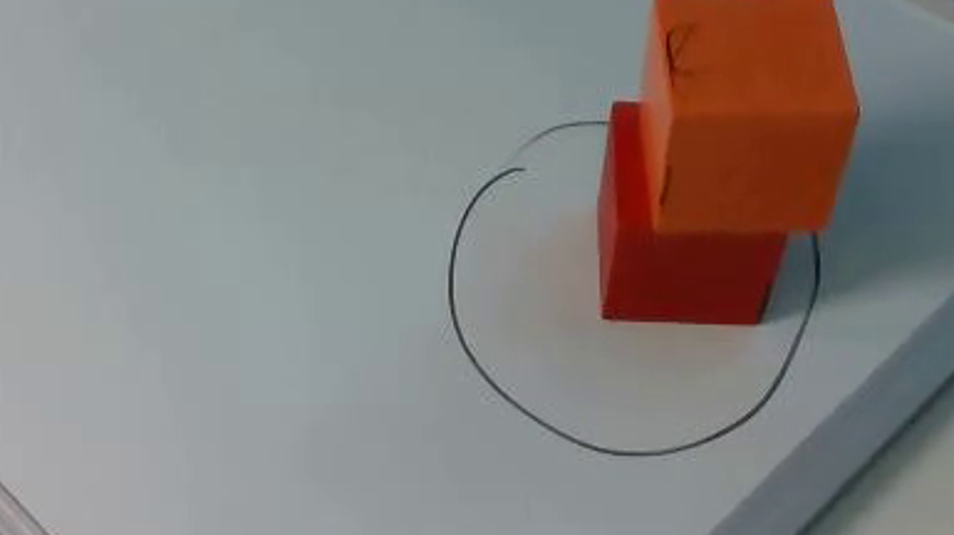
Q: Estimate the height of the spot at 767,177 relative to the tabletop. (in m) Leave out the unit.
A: 0.08
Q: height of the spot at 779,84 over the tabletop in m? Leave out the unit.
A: 0.11
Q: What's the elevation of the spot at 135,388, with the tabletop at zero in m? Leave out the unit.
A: 0.00
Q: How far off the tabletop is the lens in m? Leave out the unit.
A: 0.39
